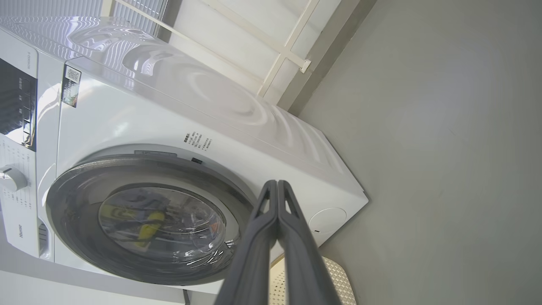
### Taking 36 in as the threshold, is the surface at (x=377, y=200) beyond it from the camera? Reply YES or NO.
NO

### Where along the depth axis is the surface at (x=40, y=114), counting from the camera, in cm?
Close to 31.7 cm.

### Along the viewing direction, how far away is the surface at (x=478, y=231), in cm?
The camera is 33.0 cm from the surface at (x=478, y=231).

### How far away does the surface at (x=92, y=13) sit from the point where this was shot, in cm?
Roughly 87.5 cm.

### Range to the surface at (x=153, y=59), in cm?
Roughly 44.3 cm from the viewpoint.

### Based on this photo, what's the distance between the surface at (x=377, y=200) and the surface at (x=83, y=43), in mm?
I'd say 690 mm.

